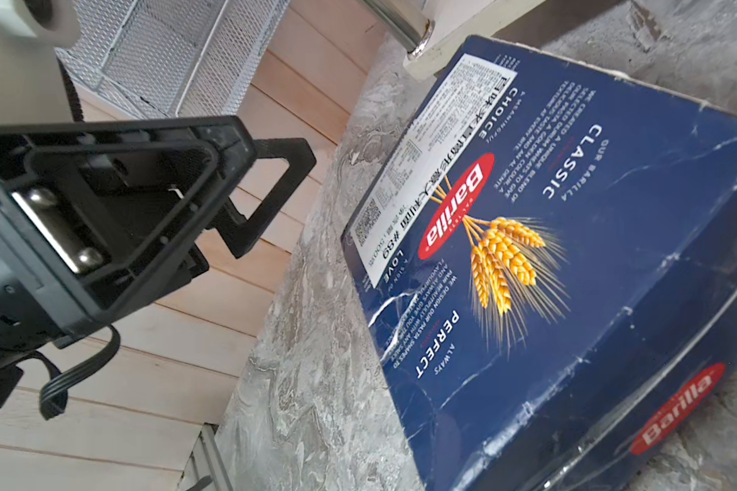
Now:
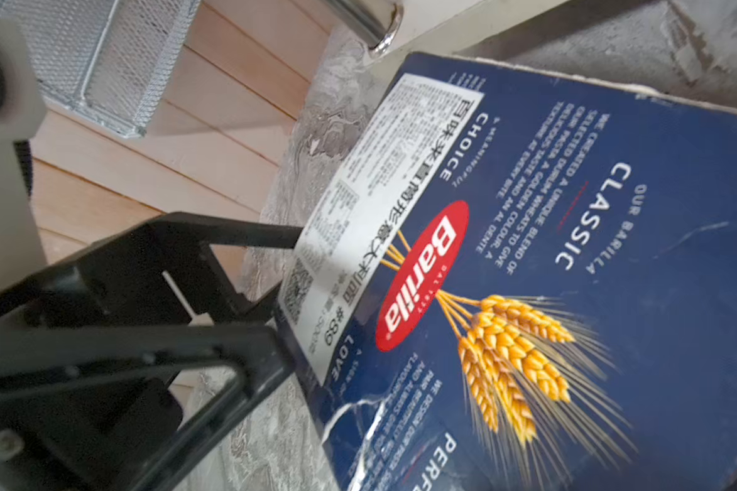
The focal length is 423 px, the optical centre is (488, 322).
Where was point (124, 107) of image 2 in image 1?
hidden
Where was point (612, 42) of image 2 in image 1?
[592, 34]
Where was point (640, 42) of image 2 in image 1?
[612, 30]
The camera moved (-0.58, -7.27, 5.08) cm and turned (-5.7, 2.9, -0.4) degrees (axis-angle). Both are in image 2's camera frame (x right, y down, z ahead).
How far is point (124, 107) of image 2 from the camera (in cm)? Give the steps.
Same point in image 1: hidden, so can't triangulate
Depth by eye ≈ 39.2 cm
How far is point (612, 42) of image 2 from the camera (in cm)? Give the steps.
Same point in image 1: (592, 34)
Lens distortion: small, but non-square pixels can throw off triangulation
Depth by eye ≈ 21.0 cm
